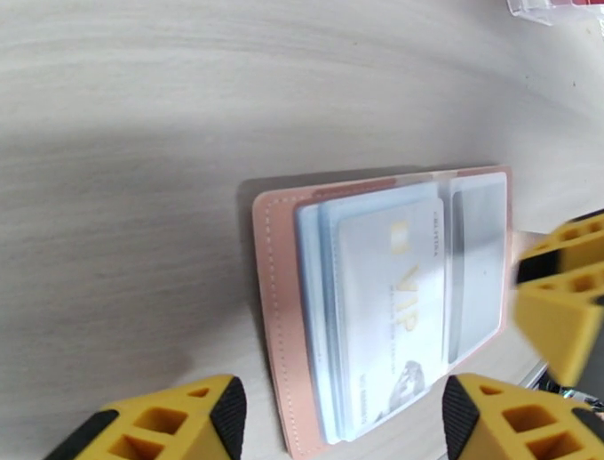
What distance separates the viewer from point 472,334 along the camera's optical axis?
17.4 centimetres

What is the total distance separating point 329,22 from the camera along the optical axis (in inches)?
4.69

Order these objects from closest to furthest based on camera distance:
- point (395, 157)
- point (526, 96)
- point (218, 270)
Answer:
point (218, 270), point (395, 157), point (526, 96)

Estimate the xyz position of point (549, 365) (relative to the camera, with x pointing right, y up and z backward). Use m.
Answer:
(0.083, -0.047, -0.099)

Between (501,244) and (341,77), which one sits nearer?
(341,77)

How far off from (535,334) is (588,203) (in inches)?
14.34

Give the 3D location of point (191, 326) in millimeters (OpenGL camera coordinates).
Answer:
(-33, -28, -104)

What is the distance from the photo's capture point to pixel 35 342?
0.08 m

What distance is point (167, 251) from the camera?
98 mm

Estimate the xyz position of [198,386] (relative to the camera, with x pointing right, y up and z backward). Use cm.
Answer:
(-2.6, -3.8, -8.2)

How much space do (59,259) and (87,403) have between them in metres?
0.04

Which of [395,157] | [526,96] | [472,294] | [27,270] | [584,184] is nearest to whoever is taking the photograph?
[27,270]

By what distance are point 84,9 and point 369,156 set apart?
4.36 inches

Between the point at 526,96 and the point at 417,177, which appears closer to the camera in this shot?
the point at 417,177

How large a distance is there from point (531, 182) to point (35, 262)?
0.913 ft

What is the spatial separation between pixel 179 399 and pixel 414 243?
3.84 inches

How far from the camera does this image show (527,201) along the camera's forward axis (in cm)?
22.2

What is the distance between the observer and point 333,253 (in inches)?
4.56

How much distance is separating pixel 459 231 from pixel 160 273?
0.12 metres

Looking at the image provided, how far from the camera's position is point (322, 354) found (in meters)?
0.12

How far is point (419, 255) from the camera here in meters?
0.14

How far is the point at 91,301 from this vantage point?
87 mm

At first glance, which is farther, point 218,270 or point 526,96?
point 526,96
